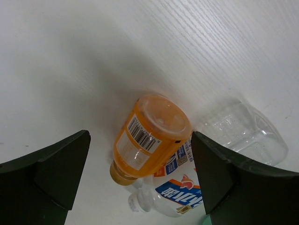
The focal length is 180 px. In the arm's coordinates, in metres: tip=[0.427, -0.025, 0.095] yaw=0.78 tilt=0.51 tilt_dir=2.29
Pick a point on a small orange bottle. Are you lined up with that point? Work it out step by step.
Small orange bottle: pixel (149, 136)
Going straight down, the gripper lands at: (139, 126)
Gap right in the picture: about 0.009 m
Gap up in the picture: about -0.008 m
Picture right, in the arm's axes = (cos(yaw), sin(yaw)) = (cos(0.78), sin(0.78)) = (0.711, 0.703)
Picture up, in the arm's axes = (-sin(yaw), cos(yaw)) = (-0.703, 0.711)
Move = gap right * picture right + gap up * picture up = 0.009 * (0.711, 0.703) + (-0.008) * (-0.703, 0.711) = (0.012, 0.001) m
Goal = tip + move = (0.427, -0.025) + (0.012, 0.001) = (0.439, -0.024) m
Length of the move = sqrt(0.012^2 + 0.001^2) = 0.012 m
Lined up (within 0.02 m)? 0.012 < 0.02, so yes
